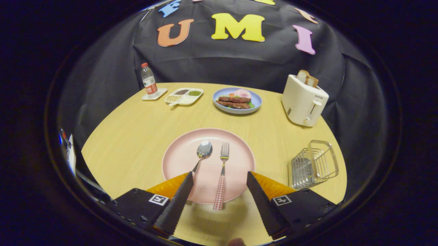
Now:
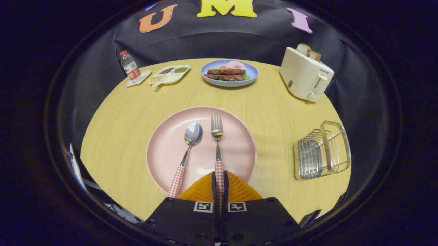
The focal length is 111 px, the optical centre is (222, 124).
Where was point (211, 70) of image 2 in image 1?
[222, 98]
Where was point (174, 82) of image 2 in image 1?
[188, 104]
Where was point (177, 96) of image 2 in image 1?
[191, 117]
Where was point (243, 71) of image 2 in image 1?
[249, 100]
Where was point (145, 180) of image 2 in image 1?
[155, 184]
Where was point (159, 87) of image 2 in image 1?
[175, 107]
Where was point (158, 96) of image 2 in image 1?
[174, 115]
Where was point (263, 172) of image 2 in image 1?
hidden
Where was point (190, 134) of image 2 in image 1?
[202, 149]
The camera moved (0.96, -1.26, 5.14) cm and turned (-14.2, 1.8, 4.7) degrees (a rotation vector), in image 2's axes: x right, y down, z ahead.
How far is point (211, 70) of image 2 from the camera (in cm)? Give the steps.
In image 1: (222, 98)
Lens distortion: too large to triangulate
Estimated depth ≈ 31.2 cm
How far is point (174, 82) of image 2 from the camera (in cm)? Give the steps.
In image 1: (188, 104)
Lens distortion: too large to triangulate
Estimated depth ≈ 32.7 cm
